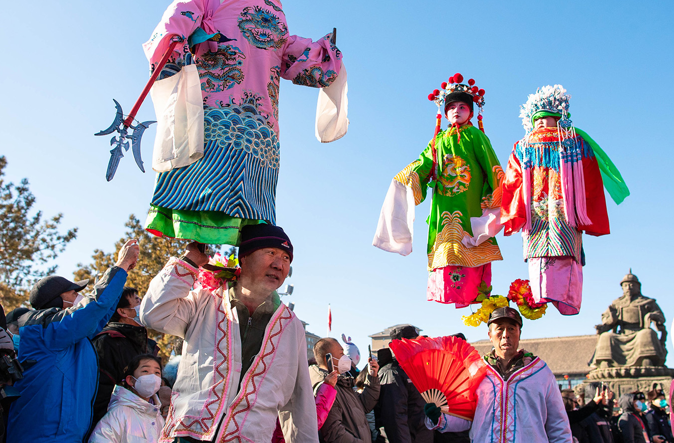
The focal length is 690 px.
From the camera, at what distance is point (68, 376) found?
4.60m

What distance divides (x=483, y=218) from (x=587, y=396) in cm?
1079

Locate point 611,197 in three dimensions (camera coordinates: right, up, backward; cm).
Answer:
(284, 25, -691)

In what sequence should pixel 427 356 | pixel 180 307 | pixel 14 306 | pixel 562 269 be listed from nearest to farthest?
1. pixel 180 307
2. pixel 427 356
3. pixel 562 269
4. pixel 14 306

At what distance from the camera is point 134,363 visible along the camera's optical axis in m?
5.21

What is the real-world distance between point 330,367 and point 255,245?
237 centimetres

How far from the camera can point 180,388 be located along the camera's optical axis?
140 inches

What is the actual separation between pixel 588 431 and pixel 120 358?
20.4ft

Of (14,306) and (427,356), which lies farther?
(14,306)

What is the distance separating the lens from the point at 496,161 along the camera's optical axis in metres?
7.17

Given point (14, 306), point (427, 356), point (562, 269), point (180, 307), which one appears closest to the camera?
point (180, 307)

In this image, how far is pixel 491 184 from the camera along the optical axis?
710 cm

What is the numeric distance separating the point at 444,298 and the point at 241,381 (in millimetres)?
3619

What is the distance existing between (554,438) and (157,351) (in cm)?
310

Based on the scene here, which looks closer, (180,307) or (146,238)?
(180,307)

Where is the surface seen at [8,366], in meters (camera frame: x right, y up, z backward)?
(-1.77, -0.78, -3.91)

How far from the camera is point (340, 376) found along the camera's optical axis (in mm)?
6129

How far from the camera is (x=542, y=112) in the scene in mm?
7309

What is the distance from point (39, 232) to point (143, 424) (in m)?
23.1

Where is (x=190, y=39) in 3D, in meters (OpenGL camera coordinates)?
(-0.88, 1.11, -4.18)

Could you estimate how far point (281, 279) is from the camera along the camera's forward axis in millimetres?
3769

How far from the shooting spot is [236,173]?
3.92m

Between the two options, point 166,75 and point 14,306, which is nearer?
point 166,75
